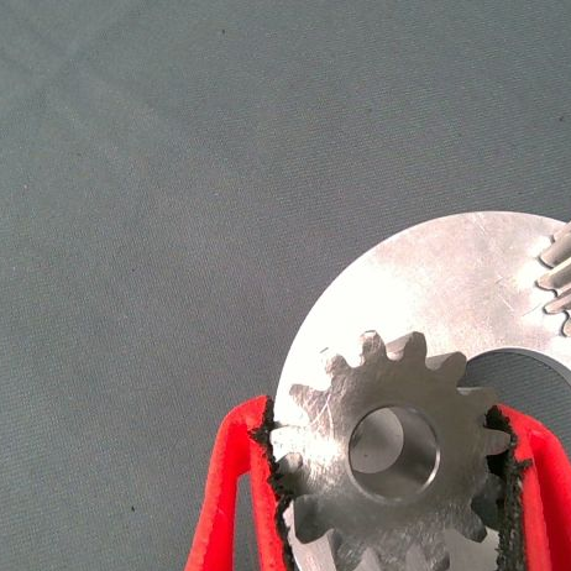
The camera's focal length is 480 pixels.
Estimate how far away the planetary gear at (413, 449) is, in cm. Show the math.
Real size ≈ 3.8 cm
Endpoints: (282, 482), (496, 430)
Apparent size = √((496 − 282)² + (482 − 430)²) = 220 px
Depth = focal length × real size / apparent size = 480 × 3.8 / 220 = 8.3 cm
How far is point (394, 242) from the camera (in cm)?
13.5
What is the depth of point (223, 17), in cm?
16.8
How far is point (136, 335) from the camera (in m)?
0.14
